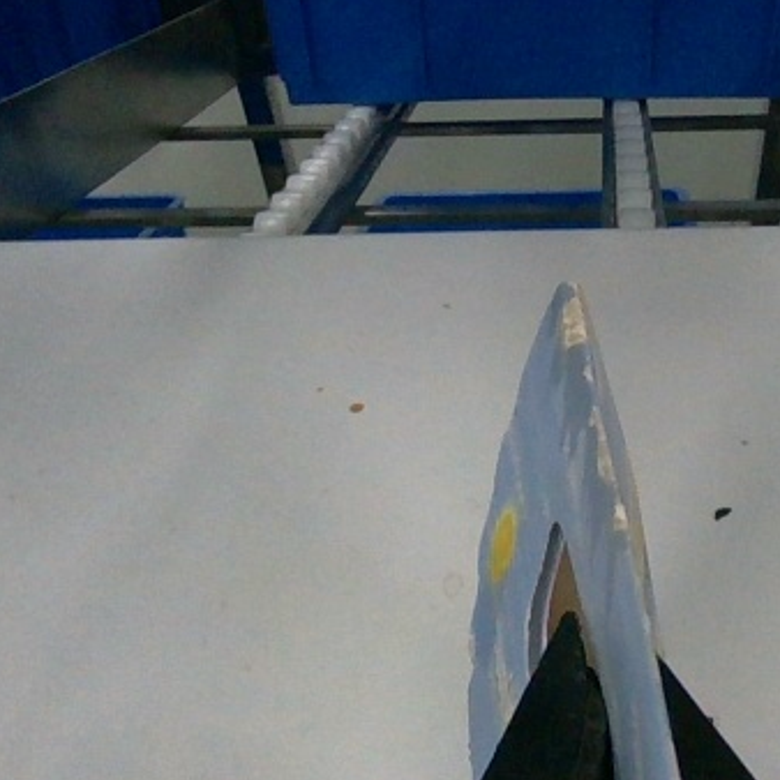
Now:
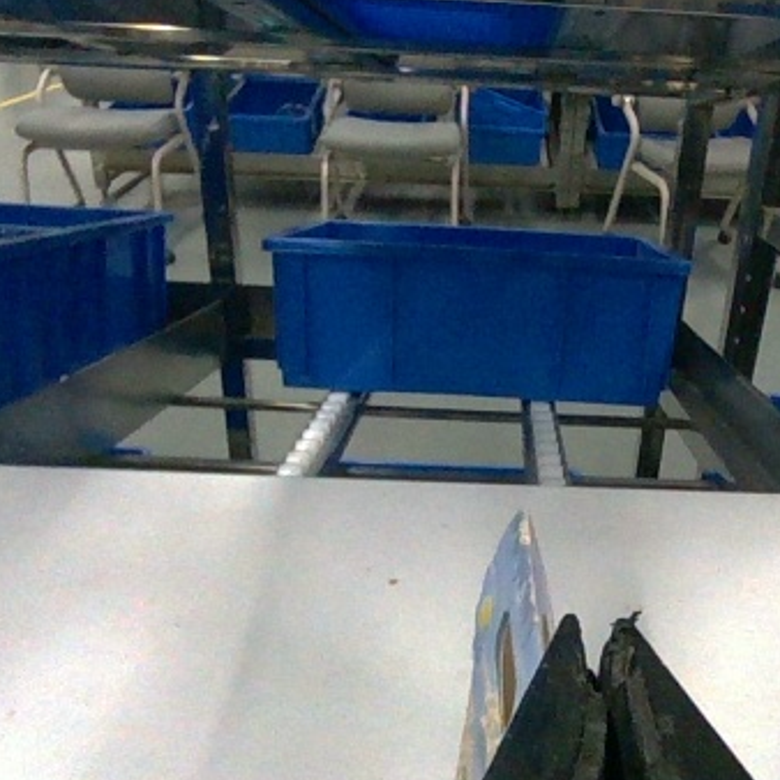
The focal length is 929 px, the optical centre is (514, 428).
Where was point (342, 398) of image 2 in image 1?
[365, 114]
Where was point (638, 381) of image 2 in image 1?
[762, 62]
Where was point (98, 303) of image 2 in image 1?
[51, 9]
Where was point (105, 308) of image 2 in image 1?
[64, 16]
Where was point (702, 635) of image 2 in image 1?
out of view
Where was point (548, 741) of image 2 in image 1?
on the gripper
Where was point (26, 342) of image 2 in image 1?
out of view
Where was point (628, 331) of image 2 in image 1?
out of view
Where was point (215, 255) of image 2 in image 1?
out of view
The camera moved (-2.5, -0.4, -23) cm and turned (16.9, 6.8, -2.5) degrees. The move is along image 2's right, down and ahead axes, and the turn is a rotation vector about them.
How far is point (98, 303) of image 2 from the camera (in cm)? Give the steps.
Match in image 1: (51, 9)
Lens distortion: small
With the camera's turn undone = (51, 9) rotated by (-16.9, -6.8, 2.5) degrees = (-34, 271)
Disparity in x = -34 − 98 = -132 px
Pixels from centre = -34 − 514 = -548 px
Depth = (focal length × move right − pixels from centre × move ahead) / disparity = (929 × (-2.5) − (-548) × (-23)) / (-132) = (-2322.5 − 12604) / (-132) = -14926.5 / (-132) = 113.1 cm
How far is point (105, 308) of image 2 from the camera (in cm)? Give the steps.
Match in image 1: (64, 16)
Lens distortion: small
With the camera's turn undone = (64, 16) rotated by (-16.9, -6.8, 2.5) degrees = (-22, 278)
Disparity in x = -22 − 105 = -127 px
Pixels from centre = -22 − 514 = -536 px
Depth = (focal length × move right − pixels from centre × move ahead) / disparity = (929 × (-2.5) − (-536) × (-23)) / (-127) = (-2322.5 − 12328) / (-127) = -14650.5 / (-127) = 115.4 cm
